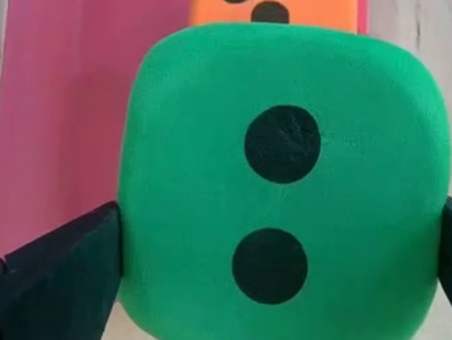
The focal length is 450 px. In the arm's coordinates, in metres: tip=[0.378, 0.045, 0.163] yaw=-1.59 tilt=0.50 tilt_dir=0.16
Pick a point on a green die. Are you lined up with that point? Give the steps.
Green die: at (281, 196)
Going straight down, the gripper lands at: (286, 224)
Error right in the image ≈ -0.001 m
Error up in the image ≈ 0.007 m
Image right, in the arm's axes = (cos(yaw), sin(yaw)) = (cos(-1.59), sin(-1.59)) = (-0.019, -1.000)
Image up, in the arm's axes = (-sin(yaw), cos(yaw)) = (1.000, -0.019)
Move = error right * image right + error up * image up = -0.001 * (-0.019, -1.000) + 0.007 * (1.000, -0.019) = (0.007, 0.001) m
Goal = tip + move = (0.378, 0.045) + (0.007, 0.001) = (0.385, 0.046) m
Length of the move = sqrt(0.007^2 + 0.001^2) = 0.007 m
Lined up (within 0.02 m)? 0.007 < 0.02, so yes
